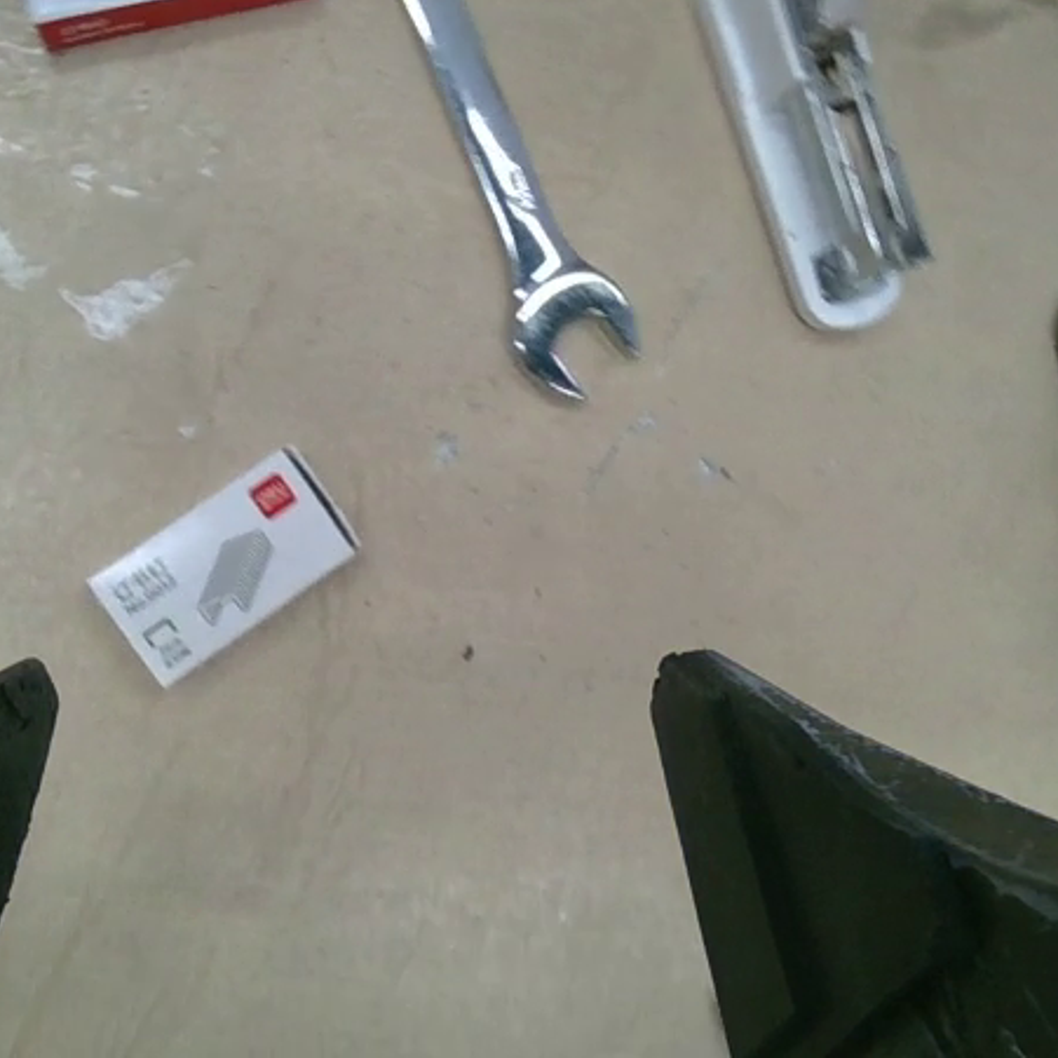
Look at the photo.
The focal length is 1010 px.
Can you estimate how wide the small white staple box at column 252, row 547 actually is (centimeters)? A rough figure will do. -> 3 cm
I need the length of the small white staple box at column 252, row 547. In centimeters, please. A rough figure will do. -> 6 cm
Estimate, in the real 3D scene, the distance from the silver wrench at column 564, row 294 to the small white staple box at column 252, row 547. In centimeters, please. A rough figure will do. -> 10 cm
